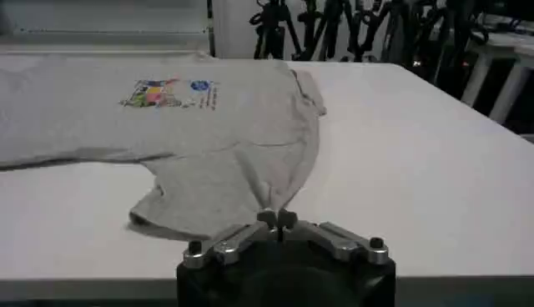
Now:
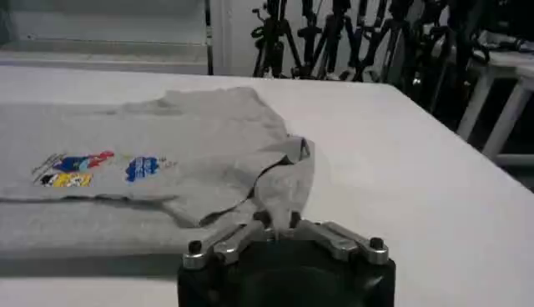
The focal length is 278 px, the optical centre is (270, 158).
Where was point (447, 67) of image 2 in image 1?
[445, 51]
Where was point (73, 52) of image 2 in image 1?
[69, 43]
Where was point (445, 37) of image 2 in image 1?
[443, 19]
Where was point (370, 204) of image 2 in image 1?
[397, 169]
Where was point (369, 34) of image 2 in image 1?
[367, 18]
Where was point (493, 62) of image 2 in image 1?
[491, 43]
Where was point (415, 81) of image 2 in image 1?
[415, 63]
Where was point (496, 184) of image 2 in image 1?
[514, 149]
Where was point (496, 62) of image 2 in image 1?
[494, 43]
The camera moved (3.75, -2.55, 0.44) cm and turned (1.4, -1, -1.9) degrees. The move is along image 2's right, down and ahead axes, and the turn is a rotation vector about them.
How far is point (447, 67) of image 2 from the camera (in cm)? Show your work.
Match in image 1: (445, 51)
Lens distortion: small
With the camera's turn undone = (445, 51) rotated by (-1.4, 1, 1.9) degrees = (454, 63)
Parallax in x = 454 - 447 = 7 px, too small to triangulate
Estimated depth ≈ 120.6 cm
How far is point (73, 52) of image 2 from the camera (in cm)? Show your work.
Match in image 1: (69, 43)
Lens distortion: small
With the camera's turn undone = (69, 43) rotated by (-1.4, 1, 1.9) degrees = (82, 46)
Parallax in x = 82 - 73 = 9 px, too small to triangulate
Estimated depth ≈ 110.7 cm
